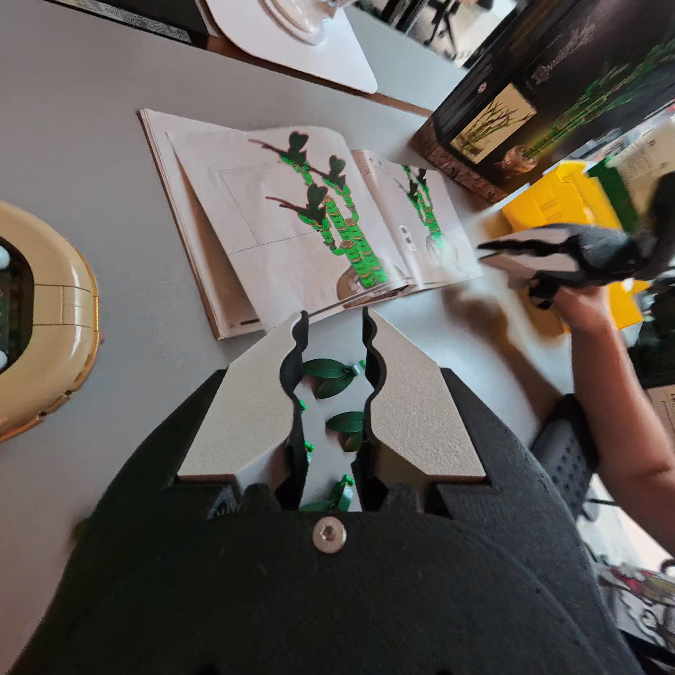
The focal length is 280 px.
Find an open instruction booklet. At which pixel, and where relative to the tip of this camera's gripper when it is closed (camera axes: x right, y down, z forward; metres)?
(292, 226), offset (-0.039, -0.083, 0.095)

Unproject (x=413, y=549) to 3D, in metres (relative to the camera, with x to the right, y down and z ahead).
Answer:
(0.013, 0.036, 0.048)

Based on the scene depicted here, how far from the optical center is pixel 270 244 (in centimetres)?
23.1

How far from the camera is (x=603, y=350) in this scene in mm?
387

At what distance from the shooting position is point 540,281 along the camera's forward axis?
0.356 m

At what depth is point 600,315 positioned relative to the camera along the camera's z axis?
0.372 m

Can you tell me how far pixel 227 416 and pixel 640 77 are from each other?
1.869ft

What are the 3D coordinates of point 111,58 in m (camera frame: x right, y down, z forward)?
(-0.161, -0.199, 0.202)

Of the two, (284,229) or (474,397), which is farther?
(284,229)

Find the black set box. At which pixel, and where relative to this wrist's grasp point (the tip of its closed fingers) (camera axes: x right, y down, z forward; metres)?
(529,109), offset (0.247, -0.277, 0.209)

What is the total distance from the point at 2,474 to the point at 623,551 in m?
3.050

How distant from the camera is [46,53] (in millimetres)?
180

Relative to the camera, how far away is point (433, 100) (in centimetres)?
49.7

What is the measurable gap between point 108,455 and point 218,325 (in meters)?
0.090

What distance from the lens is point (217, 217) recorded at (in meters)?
0.213

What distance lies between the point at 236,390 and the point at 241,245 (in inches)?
6.42

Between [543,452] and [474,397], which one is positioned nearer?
[474,397]

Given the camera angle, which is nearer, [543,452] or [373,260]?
[373,260]

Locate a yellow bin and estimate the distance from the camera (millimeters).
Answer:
(552, 199), 466 millimeters

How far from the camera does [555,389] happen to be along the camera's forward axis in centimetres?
44.4
